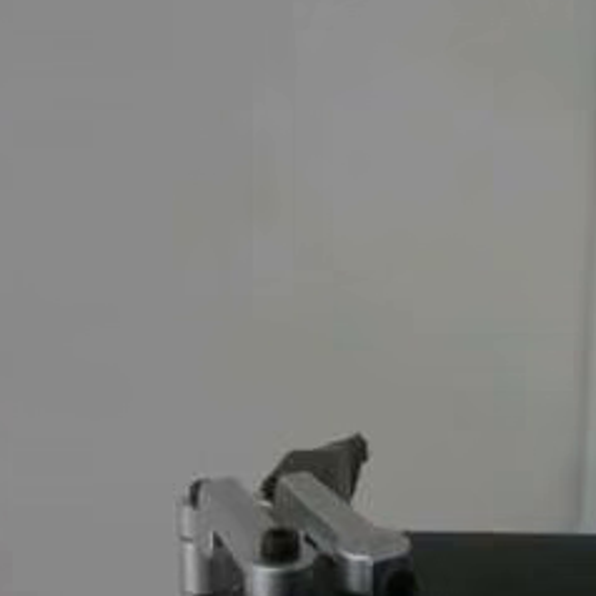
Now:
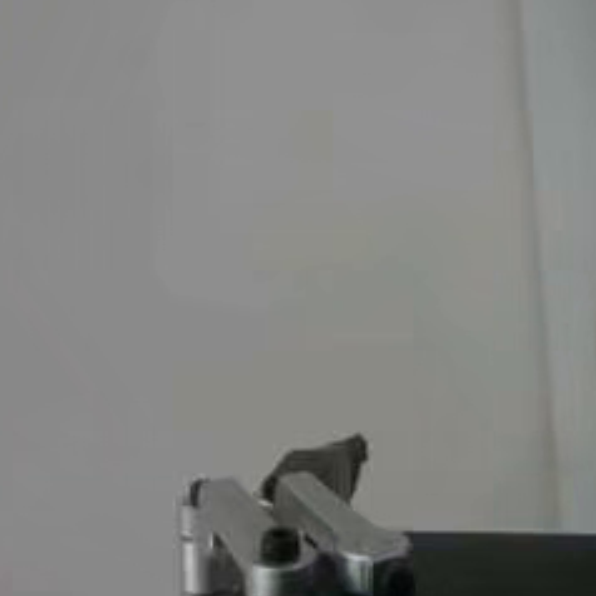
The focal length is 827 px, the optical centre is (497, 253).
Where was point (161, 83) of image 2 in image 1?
[298, 126]
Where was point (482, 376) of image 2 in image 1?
[528, 405]
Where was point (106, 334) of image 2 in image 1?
[226, 326]
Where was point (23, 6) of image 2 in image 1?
[197, 49]
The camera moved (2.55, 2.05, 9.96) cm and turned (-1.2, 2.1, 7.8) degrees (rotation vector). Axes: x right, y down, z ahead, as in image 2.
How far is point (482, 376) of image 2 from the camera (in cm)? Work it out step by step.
In image 1: (528, 405)
Lens distortion: small
Corrected for the turn = (528, 405) rotated by (1.2, -2.1, -7.8) degrees = (517, 384)
Disparity in x = 517 - 482 = 35 px
Pixels from centre = 517 - 497 = 20 px
Depth = (focal length * move right - pixels from centre * move ahead) / disparity = (827 * 2.55 - 20 * 9.96) / 35 = (2108.85 - 199.2) / 35 = 1909.65 / 35 = 54.6 cm
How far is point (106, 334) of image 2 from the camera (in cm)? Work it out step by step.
In image 1: (226, 326)
Lens distortion: small
Corrected for the turn = (226, 326) rotated by (1.2, -2.1, -7.8) degrees = (204, 348)
Disparity in x = 204 - 106 = 98 px
Pixels from centre = 204 - 497 = -293 px
Depth = (focal length * move right - pixels from centre * move ahead) / disparity = (827 * 2.55 - (-293) * 9.96) / 98 = (2108.85 - (-2918.28)) / 98 = 5027.13 / 98 = 51.3 cm
